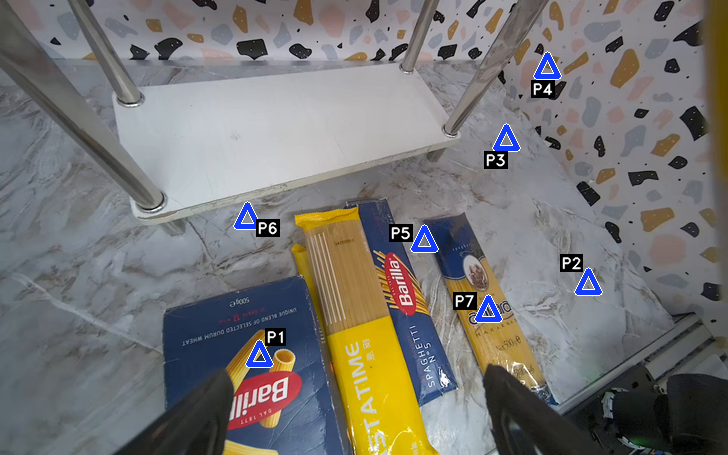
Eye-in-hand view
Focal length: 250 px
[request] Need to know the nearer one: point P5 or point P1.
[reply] Point P1.
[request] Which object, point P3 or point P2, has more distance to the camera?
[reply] Point P3.
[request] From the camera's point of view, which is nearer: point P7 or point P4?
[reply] Point P7.
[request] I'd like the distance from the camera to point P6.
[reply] ~14.9 inches.
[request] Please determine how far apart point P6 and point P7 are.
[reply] ~14.9 inches.
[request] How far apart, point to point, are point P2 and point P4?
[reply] ~20.4 inches.
